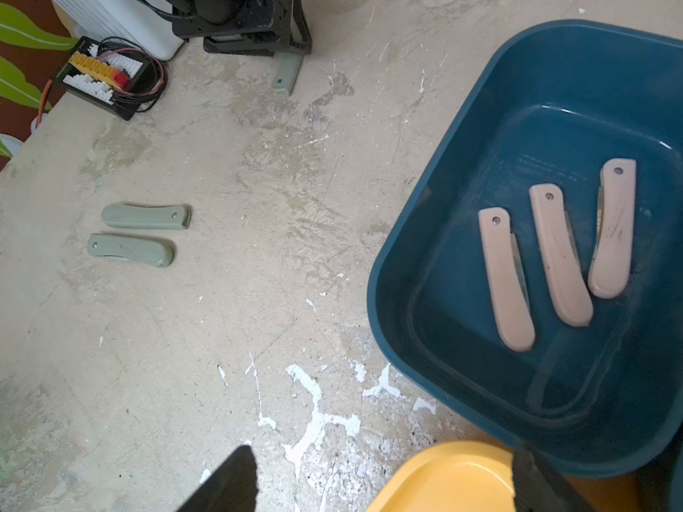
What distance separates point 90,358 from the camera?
34.0 cm.
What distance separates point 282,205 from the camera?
32.8 cm.
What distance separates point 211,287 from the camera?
32.4 cm.
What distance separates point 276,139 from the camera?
35.7 cm.
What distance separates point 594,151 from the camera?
24.7 cm.
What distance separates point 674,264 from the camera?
19.4 cm.
